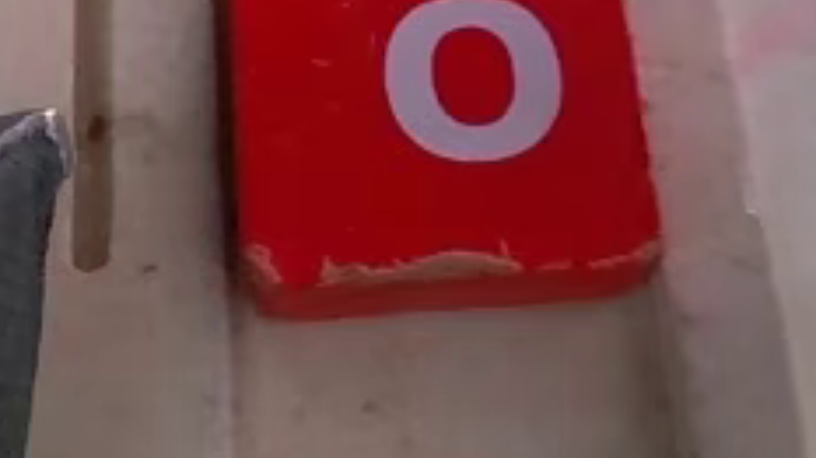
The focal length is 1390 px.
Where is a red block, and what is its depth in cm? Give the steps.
Location: (443, 155)
Opposite edges: (235, 122), (637, 97)
Size in the image = √((637 − 235)² + (122 − 97)²) = 403 px
True size ≈ 3.1 cm
Distance = focal length × true size / size in the image = 1390 × 3.1 / 403 = 10.7 cm
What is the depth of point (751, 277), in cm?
11.2
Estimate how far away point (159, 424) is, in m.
0.104
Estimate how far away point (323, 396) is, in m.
0.106
